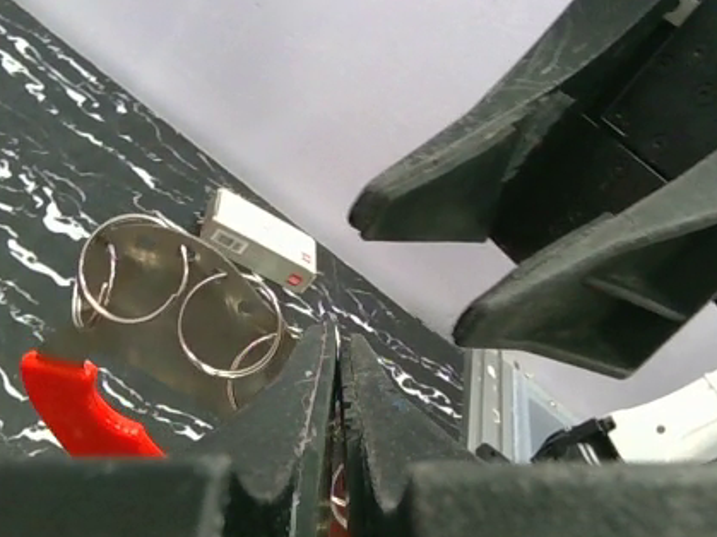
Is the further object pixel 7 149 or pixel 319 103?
pixel 319 103

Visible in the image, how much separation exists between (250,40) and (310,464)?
698 millimetres

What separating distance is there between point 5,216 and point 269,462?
19.17 inches

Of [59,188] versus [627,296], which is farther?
[59,188]

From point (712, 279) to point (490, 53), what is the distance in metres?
0.54

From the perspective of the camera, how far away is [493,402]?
0.77m

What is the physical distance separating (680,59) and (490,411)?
23.63 inches

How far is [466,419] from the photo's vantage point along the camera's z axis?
71.3 centimetres

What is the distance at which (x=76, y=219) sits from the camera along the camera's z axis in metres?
0.54

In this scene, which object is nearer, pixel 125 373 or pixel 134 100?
pixel 125 373

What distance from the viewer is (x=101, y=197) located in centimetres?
57.4

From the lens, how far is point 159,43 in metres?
0.73

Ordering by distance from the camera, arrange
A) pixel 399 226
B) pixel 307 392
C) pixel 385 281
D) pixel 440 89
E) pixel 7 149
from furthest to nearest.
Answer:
pixel 385 281, pixel 440 89, pixel 7 149, pixel 399 226, pixel 307 392

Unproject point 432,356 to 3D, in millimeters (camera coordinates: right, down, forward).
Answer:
(82, 98, 753)

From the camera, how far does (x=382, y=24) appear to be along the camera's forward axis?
2.241ft

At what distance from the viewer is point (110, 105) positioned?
677mm

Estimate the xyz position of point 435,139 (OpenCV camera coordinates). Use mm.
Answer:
(19, -33, 170)

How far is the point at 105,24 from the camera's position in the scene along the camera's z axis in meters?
0.73

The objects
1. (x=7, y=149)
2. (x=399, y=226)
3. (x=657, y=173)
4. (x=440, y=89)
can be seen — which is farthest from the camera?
(x=440, y=89)

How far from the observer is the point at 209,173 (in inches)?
27.99

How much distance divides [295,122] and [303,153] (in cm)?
3.7

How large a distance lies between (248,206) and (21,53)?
0.27 meters

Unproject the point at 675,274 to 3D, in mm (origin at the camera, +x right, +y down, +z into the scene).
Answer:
(88, 2, 188)
